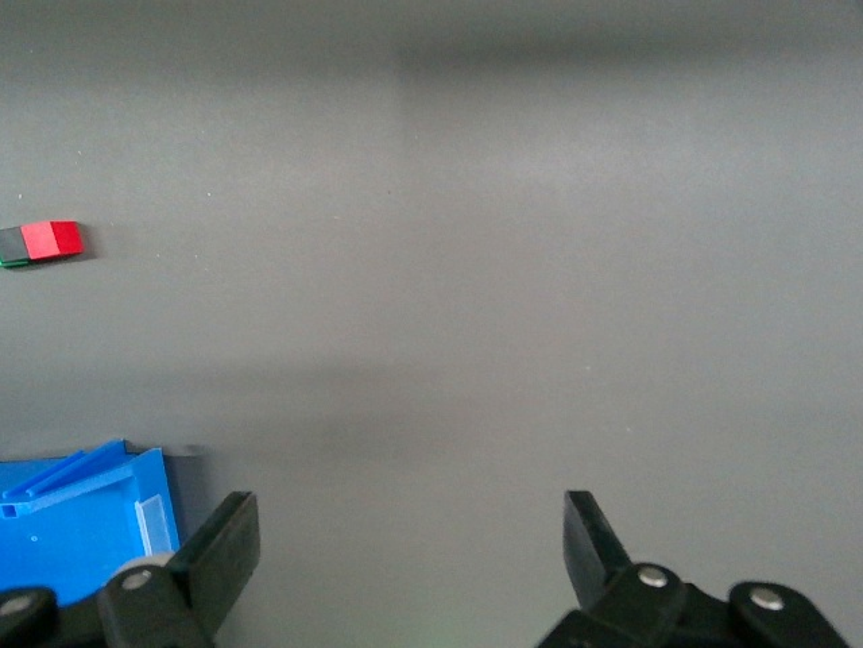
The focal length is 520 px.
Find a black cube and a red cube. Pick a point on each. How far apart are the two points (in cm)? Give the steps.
Black cube: at (11, 243), depth ~ 55.5 cm
Red cube: at (53, 239), depth ~ 55.1 cm
Offset in the image plane ~ 4.8 cm
Depth offset = 55.5 - 55.1 = 0.4 cm
Straight-line distance = sqrt(offset in the image plane**2 + depth offset**2) = sqrt(4.8**2 + 0.4**2) = 4.8 cm
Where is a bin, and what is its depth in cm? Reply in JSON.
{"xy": [81, 528], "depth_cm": 64.5}
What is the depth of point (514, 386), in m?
0.59
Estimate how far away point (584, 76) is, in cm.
51.8
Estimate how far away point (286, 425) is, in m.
0.62
